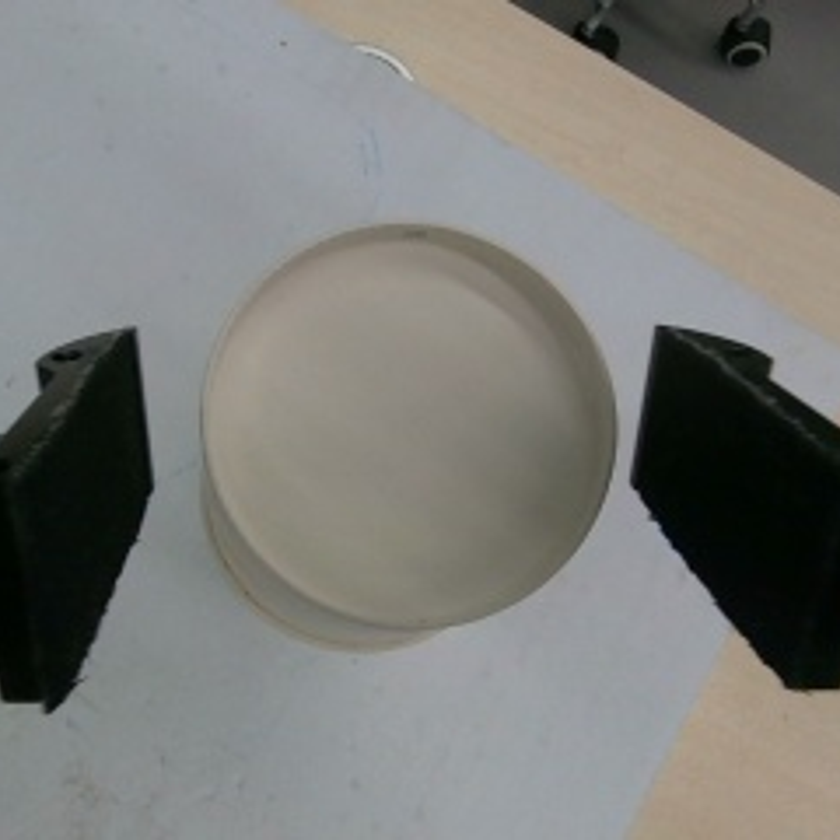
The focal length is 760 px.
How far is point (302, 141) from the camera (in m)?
0.305
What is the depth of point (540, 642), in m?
0.266
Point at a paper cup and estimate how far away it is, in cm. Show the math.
Location: (411, 400)
Edge pixels: (409, 225), (409, 638)
Apparent size = 638 − 225 = 413 px
Real size ≈ 5.4 cm
Depth = focal length × real size ÷ apparent size = 760 × 5.4 ÷ 413 = 9.9 cm
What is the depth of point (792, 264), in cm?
30.8
